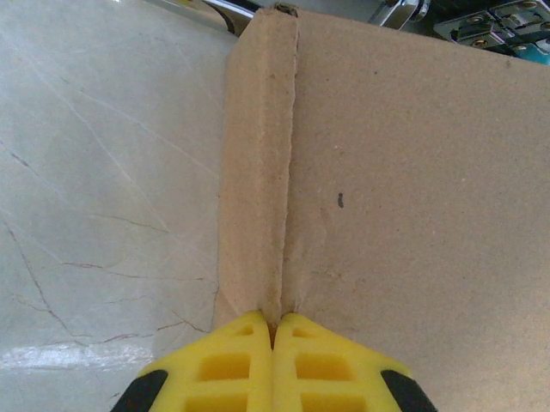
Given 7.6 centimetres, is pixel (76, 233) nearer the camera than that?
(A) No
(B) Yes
(A)
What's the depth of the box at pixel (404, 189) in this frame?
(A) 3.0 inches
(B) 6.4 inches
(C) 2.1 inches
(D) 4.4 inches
(D)
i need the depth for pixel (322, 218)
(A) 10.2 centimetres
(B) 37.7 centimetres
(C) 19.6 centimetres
(A)
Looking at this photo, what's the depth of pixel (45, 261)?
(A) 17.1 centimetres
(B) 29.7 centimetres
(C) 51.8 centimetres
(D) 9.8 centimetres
(D)
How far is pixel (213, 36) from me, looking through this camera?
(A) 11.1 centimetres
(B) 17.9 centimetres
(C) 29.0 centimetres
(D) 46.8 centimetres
(A)
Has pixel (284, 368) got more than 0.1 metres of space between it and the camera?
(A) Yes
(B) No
(B)
